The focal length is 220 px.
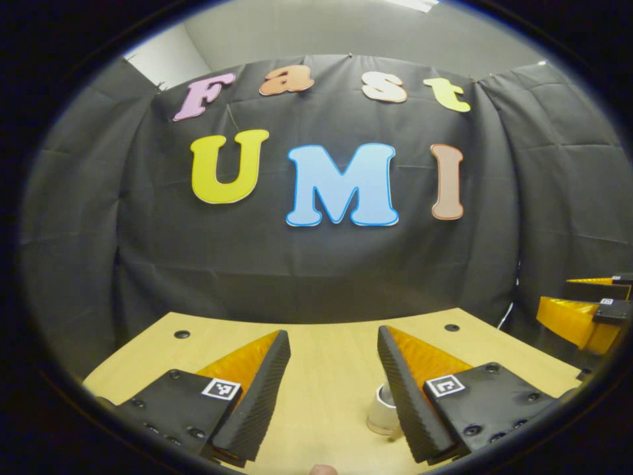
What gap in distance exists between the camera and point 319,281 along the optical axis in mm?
735

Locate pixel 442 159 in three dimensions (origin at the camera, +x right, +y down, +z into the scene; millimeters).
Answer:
(489, -356, 677)

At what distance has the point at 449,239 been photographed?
70.9cm

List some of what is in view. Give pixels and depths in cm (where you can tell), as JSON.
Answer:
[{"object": "light wooden desktop", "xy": [333, 342], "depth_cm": 57.3}, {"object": "small pale cup", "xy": [383, 410]}]

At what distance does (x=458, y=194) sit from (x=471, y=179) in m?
0.133

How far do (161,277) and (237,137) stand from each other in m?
0.735

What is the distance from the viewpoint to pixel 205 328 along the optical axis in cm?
60.3

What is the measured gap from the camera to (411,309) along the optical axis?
28.66 inches

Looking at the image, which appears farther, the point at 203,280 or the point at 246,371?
the point at 203,280

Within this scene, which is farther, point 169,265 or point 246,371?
point 169,265

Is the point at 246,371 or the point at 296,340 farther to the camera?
the point at 296,340

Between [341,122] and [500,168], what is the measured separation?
2.479 feet

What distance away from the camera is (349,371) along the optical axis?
0.418 metres

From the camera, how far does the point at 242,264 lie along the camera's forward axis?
0.732 m

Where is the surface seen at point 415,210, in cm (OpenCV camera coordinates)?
(36.1, -11.4, 71.2)

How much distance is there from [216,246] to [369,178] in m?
0.628

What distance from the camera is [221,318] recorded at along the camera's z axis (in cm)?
73.5

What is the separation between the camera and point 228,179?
2.377 feet
